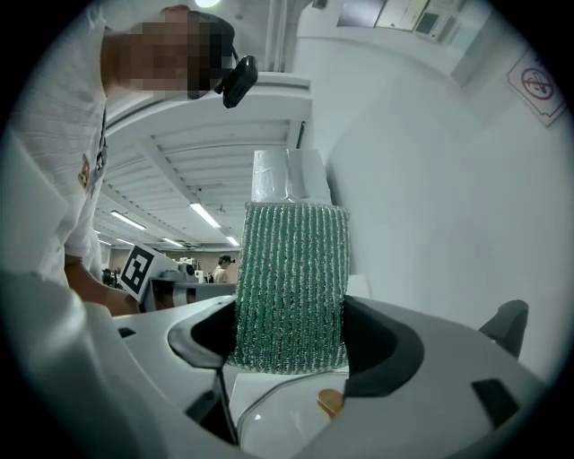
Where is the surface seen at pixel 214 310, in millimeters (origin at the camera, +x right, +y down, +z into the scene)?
(-47, 51, 72)

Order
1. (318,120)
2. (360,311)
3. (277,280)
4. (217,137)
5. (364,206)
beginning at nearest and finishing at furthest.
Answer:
1. (360,311)
2. (277,280)
3. (364,206)
4. (318,120)
5. (217,137)

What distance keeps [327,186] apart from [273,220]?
577mm

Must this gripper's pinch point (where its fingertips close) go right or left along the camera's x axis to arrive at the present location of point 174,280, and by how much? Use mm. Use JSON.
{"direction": "left", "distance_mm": 135}

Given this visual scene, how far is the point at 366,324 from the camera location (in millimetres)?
67

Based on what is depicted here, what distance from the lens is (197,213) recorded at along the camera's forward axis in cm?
283.9

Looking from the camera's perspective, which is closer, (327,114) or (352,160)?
(352,160)

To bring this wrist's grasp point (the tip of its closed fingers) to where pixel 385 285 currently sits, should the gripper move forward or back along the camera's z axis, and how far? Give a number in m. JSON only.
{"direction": "forward", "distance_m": 0.243}

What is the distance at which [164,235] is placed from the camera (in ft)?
12.253

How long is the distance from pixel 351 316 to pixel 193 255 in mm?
6484

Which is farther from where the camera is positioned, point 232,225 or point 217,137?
point 232,225

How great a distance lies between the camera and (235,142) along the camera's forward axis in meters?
1.509

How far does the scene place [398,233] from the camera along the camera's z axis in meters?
0.317

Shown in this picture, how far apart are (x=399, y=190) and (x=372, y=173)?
0.436 feet

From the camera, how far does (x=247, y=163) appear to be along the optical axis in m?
1.871

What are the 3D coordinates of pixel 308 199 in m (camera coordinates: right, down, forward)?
(0.082, -0.134, 0.583)

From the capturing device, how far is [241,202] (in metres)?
2.795

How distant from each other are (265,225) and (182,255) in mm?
6678

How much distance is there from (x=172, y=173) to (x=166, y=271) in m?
2.463

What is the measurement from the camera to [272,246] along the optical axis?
104 mm

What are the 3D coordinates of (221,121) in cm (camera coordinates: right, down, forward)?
(-64.4, -102.4, 99.4)

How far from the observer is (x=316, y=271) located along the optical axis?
3.83 inches

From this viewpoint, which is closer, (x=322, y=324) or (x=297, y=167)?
(x=322, y=324)

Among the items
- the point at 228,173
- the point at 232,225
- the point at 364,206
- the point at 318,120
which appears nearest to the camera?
the point at 364,206

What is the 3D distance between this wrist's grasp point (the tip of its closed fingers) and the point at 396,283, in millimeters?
382

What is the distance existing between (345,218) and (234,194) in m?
2.727

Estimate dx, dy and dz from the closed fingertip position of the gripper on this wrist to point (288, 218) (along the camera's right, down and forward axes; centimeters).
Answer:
(0.6, -6.3, 0.4)
